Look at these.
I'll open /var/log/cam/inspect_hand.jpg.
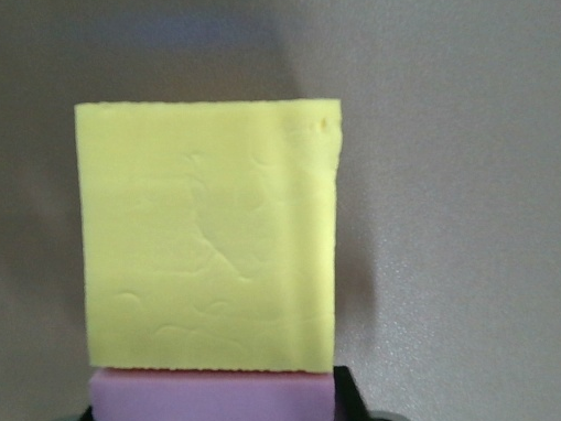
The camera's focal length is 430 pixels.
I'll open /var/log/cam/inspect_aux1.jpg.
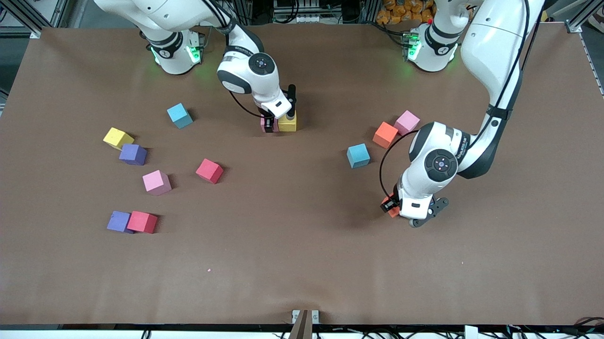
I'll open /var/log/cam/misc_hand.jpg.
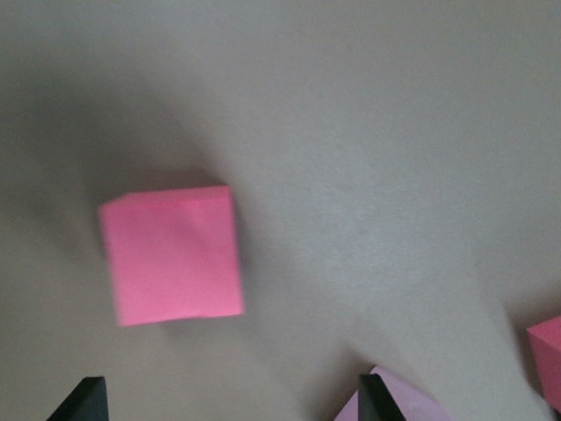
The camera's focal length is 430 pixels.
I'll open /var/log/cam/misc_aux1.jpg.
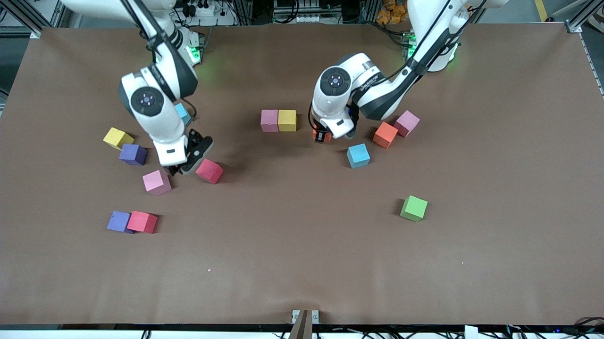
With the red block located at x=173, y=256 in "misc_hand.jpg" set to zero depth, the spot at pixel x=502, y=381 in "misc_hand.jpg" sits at 10.3 cm.
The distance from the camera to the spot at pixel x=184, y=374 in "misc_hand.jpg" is 26.8 cm.
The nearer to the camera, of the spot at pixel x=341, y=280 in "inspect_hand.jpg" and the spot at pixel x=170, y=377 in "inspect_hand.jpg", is the spot at pixel x=170, y=377 in "inspect_hand.jpg".
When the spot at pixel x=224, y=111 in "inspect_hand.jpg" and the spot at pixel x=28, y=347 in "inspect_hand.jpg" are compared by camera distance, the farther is the spot at pixel x=28, y=347 in "inspect_hand.jpg".
